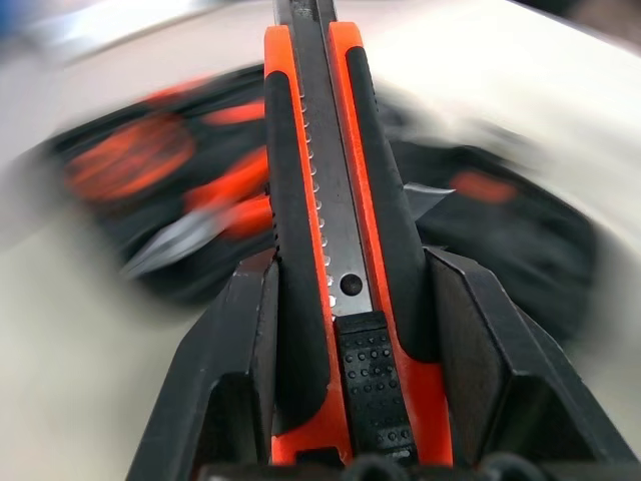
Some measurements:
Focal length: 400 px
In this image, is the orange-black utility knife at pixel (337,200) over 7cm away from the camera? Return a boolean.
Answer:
true
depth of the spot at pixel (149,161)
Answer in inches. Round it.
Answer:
roughly 9in
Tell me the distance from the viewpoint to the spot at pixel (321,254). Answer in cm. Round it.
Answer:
roughly 9cm
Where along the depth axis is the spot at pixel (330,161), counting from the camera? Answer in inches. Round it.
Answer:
roughly 4in
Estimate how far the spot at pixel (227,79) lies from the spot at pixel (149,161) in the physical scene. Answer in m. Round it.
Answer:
roughly 0.11m
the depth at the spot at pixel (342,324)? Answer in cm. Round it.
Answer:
roughly 8cm
